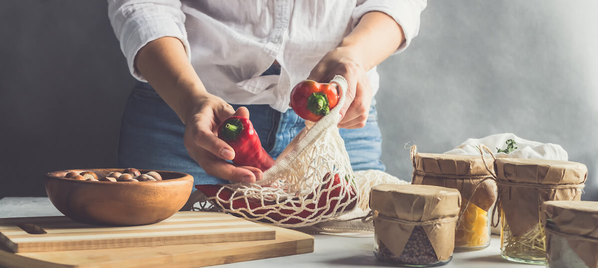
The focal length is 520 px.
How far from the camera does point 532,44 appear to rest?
1.88 metres

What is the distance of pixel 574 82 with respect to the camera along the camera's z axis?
1.90 m

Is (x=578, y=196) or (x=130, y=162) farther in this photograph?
(x=130, y=162)

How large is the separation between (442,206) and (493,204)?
0.59 feet

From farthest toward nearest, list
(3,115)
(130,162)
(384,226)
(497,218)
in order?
(3,115), (130,162), (497,218), (384,226)

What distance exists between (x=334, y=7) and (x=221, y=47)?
293mm

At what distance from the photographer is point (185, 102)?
0.98m

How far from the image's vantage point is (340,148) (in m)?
0.90

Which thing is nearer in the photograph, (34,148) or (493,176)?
(493,176)

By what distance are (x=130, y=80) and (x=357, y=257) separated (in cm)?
121

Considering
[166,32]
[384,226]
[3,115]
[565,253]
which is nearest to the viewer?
[565,253]

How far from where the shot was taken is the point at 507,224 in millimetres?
663

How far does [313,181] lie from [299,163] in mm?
44

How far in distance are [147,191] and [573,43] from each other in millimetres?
1746

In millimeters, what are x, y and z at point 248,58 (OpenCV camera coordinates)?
(-117, -177, 1206)

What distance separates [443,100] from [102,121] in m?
1.19

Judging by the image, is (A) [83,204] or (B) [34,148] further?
(B) [34,148]

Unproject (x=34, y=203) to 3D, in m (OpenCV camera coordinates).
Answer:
(-0.56, 0.15, 1.09)

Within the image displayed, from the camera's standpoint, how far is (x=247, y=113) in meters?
0.95

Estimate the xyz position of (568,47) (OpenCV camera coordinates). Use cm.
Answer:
(98, -32, 188)

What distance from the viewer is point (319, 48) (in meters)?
1.25

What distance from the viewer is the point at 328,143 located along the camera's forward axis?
0.84 meters

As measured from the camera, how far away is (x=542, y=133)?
1919mm
